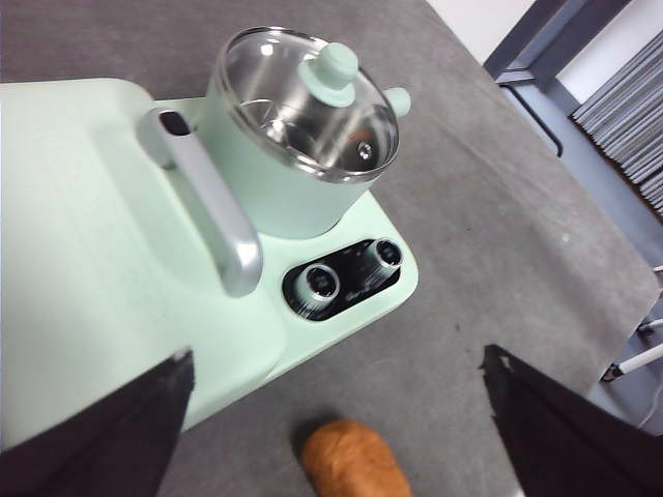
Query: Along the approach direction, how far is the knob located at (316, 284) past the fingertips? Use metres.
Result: About 0.229m.
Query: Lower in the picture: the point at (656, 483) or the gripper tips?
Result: The point at (656, 483).
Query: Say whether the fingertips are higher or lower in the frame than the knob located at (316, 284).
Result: Lower.
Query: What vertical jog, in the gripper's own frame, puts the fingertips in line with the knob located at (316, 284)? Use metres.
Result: Down: 0.083m.
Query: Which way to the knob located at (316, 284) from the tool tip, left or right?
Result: Left.
